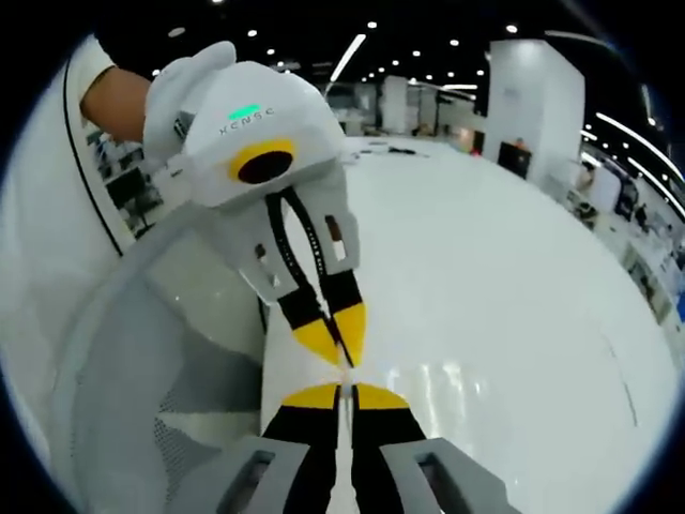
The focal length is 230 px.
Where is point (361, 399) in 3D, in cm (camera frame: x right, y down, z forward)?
(0.8, 5.8, 9.1)

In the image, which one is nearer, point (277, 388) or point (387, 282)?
point (277, 388)

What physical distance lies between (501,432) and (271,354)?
269 millimetres

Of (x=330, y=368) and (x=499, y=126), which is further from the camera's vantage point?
(x=499, y=126)

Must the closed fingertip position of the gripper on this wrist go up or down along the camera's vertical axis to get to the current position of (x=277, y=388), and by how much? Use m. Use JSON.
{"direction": "down", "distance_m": 0.062}

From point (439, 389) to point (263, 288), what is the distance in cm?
19.6

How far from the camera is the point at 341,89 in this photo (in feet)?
10.158

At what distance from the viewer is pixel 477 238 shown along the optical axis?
41.7 centimetres

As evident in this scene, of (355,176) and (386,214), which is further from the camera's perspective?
(355,176)

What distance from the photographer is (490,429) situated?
15.2cm

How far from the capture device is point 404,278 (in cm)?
32.4

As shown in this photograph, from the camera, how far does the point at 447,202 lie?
0.550 meters

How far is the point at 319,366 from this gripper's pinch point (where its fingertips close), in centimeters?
11.1

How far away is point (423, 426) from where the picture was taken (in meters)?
0.169

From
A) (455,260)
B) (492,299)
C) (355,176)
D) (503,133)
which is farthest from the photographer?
(503,133)

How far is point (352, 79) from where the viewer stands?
302.1 centimetres

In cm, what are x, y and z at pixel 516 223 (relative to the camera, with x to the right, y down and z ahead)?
(48.8, -13.9, 49.2)

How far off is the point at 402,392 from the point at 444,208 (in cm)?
47.4

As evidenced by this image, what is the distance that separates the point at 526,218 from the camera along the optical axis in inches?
20.63

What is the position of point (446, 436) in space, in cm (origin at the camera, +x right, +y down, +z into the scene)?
(9.8, 15.6, 15.7)

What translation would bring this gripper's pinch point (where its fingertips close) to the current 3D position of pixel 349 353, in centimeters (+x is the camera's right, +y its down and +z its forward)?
(-0.7, -0.2, 1.4)

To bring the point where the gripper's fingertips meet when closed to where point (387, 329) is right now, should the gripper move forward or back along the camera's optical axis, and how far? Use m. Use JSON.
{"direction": "forward", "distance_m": 0.131}

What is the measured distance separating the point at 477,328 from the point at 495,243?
0.827 ft

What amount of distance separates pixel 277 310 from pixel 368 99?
4317 millimetres

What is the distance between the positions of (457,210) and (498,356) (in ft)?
1.352

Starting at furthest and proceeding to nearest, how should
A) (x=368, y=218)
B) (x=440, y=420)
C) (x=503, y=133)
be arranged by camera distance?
1. (x=503, y=133)
2. (x=368, y=218)
3. (x=440, y=420)

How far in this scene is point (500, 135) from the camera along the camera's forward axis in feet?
6.164
